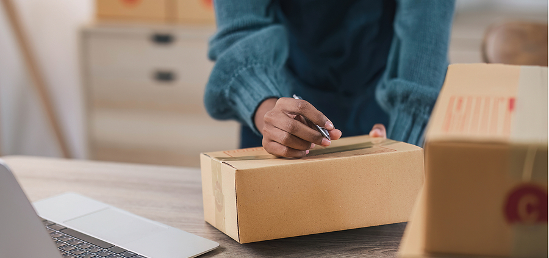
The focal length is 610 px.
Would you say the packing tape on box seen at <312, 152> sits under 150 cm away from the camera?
Yep
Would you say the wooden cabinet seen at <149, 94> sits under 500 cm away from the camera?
Yep
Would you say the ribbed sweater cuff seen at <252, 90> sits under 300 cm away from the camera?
Yep
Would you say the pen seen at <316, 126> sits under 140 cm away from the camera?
Yep
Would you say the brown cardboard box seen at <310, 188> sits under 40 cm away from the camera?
Nope
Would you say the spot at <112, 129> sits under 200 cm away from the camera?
Nope
